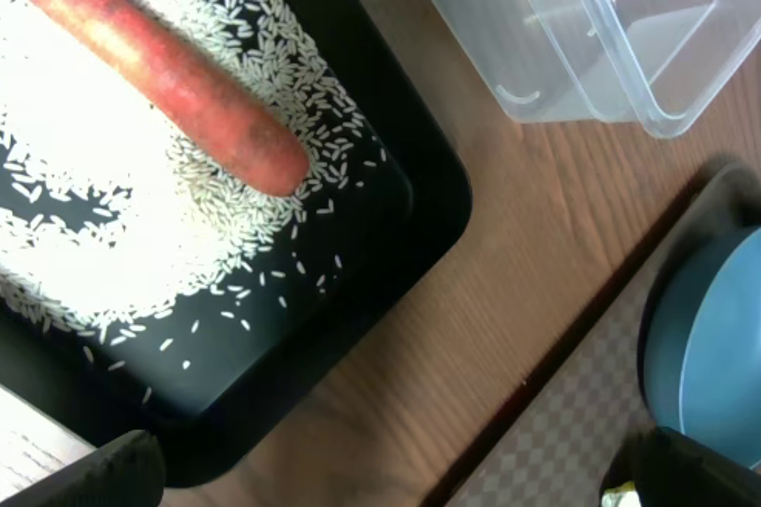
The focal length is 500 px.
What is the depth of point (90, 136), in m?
0.193
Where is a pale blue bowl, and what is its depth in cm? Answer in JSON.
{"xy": [741, 314], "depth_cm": 42.5}
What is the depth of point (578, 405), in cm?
35.0
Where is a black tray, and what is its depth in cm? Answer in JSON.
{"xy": [213, 408], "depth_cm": 23.2}
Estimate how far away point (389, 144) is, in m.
0.249
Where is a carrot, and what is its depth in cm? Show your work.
Location: (213, 108)
Edge pixels: (155, 104), (200, 53)
Apparent size = √((200 - 155)² + (104 - 53)²) = 68 px
Real size ≈ 2.6 cm
Depth = focal length × real size / apparent size = 500 × 2.6 / 68 = 19.1 cm
